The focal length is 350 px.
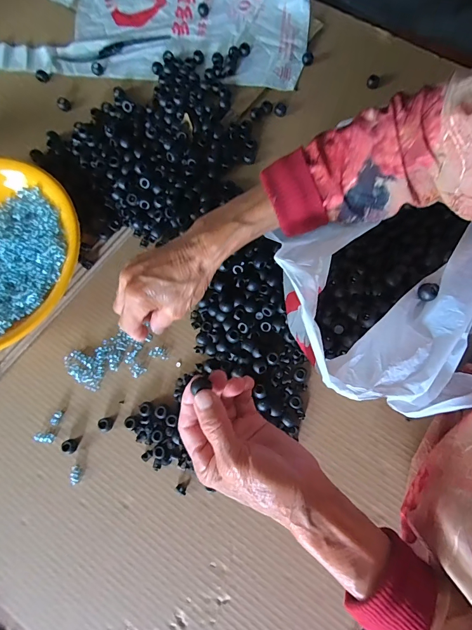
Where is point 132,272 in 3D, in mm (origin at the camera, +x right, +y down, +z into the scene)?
(-89, -36, 315)

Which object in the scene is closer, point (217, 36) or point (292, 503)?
point (292, 503)

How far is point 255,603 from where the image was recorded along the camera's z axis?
1.063 ft

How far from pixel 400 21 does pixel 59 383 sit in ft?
2.145

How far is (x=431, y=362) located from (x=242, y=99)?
424mm

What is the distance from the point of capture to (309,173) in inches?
11.34

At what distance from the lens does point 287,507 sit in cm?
23.6

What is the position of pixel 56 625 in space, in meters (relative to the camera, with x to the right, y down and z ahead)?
(-0.173, 0.301, 0.335)

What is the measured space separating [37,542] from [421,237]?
504 mm

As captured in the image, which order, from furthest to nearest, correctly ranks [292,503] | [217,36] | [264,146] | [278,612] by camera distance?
[217,36]
[264,146]
[278,612]
[292,503]

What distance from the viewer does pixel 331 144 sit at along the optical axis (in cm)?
28.5

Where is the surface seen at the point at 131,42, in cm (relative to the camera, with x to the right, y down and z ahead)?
(-14.9, -38.9, 53.6)

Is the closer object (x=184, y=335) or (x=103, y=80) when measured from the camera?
(x=184, y=335)

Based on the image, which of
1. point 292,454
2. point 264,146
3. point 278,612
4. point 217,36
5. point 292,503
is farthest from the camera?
point 217,36

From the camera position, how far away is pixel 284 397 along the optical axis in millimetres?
373

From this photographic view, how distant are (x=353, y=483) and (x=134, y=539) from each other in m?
0.231

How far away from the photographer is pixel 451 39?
0.474m

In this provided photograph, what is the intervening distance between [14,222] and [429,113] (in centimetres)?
44.9

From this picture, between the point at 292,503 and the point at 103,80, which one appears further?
the point at 103,80

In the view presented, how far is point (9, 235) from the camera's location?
1.446 ft

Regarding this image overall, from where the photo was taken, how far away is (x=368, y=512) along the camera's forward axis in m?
0.340

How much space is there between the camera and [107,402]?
39.7 cm

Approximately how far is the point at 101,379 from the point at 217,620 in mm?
269
